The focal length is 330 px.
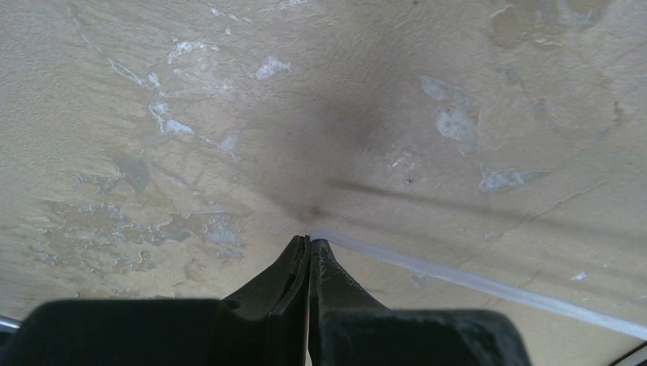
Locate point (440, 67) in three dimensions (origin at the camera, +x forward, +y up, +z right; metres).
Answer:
(0.116, 0.042, 0.040)

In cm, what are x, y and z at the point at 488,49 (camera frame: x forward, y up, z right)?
(11.2, 4.7, 5.5)

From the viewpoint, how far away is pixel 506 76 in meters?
0.117

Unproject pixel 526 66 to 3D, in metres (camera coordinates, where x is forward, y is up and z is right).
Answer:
(0.115, 0.042, 0.070)

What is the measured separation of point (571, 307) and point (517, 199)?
3.76 inches

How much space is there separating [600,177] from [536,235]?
38 millimetres

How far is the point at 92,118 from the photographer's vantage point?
132 millimetres

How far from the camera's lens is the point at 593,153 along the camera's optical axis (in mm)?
134

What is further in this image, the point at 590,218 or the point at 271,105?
the point at 590,218

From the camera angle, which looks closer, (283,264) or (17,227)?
(283,264)

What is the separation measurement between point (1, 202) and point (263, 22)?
6.33 inches

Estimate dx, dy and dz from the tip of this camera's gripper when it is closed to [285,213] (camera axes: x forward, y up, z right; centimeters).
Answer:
(0.9, 1.2, -1.3)

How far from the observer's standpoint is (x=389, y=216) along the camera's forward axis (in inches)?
6.16

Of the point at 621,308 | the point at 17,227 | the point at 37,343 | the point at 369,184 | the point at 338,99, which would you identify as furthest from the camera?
the point at 621,308

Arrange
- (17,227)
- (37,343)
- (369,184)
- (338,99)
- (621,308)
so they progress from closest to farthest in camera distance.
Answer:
(37,343)
(338,99)
(369,184)
(17,227)
(621,308)

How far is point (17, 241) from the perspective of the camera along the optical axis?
0.577 feet

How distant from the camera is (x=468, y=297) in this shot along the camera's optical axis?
189 millimetres

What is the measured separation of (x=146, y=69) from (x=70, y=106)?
0.038 m

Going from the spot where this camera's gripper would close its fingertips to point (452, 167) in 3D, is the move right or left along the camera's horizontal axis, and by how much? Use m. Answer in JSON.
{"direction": "right", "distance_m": 0.061}

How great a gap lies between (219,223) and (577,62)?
16.2cm

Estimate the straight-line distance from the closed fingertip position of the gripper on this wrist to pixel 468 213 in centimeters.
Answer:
7.5

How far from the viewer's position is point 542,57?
113 mm

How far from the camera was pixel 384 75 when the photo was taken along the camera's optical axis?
0.389 ft

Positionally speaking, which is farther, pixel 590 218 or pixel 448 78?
pixel 590 218

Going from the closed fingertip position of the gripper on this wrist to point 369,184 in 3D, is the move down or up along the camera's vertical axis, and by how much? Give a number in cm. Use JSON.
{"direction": "up", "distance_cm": 2.6}

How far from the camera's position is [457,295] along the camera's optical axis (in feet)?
0.619

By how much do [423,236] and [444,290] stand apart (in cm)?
4.6
